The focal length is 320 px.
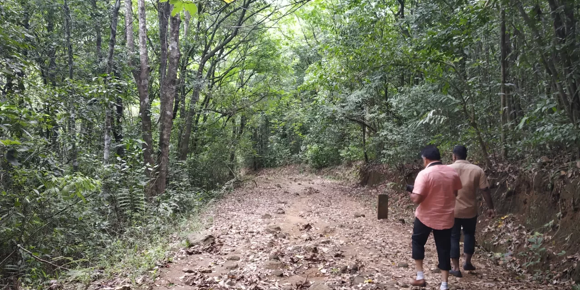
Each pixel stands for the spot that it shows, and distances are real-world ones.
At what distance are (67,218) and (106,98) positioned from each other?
2.48 m

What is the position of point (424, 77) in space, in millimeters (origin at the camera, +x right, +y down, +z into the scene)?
(3737, -1879, 8873)

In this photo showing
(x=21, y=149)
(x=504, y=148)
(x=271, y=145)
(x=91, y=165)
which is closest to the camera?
(x=21, y=149)

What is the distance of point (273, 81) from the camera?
65.8 ft

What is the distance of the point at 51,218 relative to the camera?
5817 mm

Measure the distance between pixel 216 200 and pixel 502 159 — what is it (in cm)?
975

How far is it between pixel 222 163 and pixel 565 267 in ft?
48.2

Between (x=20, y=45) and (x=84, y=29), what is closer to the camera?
(x=20, y=45)

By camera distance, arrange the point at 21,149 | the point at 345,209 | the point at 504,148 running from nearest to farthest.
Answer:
1. the point at 21,149
2. the point at 504,148
3. the point at 345,209

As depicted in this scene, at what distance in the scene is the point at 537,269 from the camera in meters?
4.70

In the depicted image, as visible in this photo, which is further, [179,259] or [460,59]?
[460,59]

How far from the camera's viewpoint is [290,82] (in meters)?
24.7

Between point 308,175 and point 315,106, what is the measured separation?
6596 millimetres

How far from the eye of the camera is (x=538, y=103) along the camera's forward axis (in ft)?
18.0

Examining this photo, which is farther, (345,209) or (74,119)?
(345,209)

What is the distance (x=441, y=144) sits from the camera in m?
8.53

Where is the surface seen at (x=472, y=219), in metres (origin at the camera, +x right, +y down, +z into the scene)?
(2.70, 1.11, 4.72)

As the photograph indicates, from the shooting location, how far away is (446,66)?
8.12 meters

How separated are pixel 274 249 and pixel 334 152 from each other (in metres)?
16.4

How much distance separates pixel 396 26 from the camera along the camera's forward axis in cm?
1122

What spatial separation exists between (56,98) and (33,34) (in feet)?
16.2

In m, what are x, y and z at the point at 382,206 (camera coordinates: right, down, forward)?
(2.65, 1.77, 9.21)

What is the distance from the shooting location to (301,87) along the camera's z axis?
14105 millimetres
